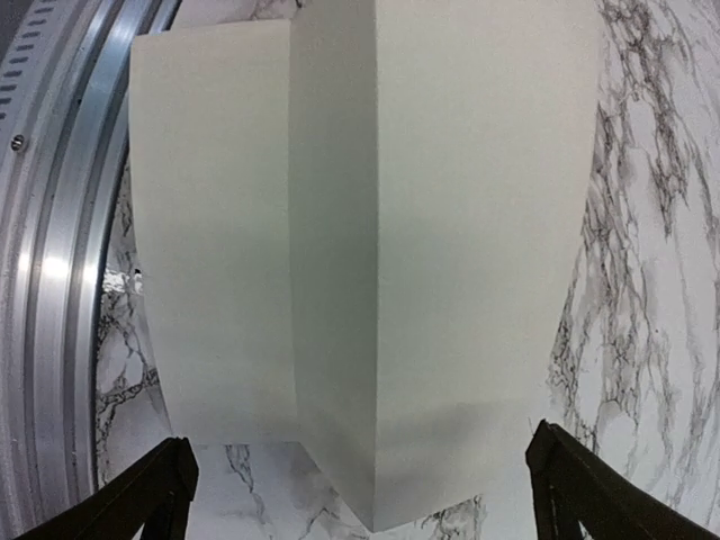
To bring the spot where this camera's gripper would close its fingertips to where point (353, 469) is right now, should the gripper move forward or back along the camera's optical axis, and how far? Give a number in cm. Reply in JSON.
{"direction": "forward", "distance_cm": 3.5}

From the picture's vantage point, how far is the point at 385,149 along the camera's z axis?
81 millimetres

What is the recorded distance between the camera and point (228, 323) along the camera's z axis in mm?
153

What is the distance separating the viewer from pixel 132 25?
7.25 inches

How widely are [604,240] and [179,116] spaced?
0.856ft

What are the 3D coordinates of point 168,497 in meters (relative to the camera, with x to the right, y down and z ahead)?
(-0.045, 0.057, 0.077)

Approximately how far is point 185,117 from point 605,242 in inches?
10.24

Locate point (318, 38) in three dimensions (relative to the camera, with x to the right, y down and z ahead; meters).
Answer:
(-0.009, -0.066, 0.099)

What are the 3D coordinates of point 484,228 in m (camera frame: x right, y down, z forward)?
(0.034, -0.010, 0.096)

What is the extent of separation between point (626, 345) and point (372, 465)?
0.722 ft

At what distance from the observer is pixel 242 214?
5.55 inches

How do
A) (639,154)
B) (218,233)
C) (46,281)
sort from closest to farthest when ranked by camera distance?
(218,233)
(46,281)
(639,154)

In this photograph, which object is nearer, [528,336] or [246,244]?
[528,336]

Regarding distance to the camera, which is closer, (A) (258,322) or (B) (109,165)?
(A) (258,322)

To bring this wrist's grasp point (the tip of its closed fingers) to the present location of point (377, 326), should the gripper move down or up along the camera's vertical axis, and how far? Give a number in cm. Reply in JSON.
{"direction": "up", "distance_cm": 3.7}

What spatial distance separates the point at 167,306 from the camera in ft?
0.475

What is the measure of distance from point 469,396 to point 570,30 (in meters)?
0.116

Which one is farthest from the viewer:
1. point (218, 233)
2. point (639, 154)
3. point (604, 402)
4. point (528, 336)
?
point (639, 154)

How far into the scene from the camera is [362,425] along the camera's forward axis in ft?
0.375

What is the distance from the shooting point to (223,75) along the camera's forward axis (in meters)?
0.124

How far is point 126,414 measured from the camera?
0.167 m

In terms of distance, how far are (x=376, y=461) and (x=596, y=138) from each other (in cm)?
26.3

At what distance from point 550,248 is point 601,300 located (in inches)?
6.35

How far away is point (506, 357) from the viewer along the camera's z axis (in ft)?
0.381

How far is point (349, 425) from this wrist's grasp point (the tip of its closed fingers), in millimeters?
30

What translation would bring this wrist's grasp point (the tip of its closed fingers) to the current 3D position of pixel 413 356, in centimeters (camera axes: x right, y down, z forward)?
(1.6, -2.8, 0.8)

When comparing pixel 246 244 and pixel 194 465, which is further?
pixel 246 244
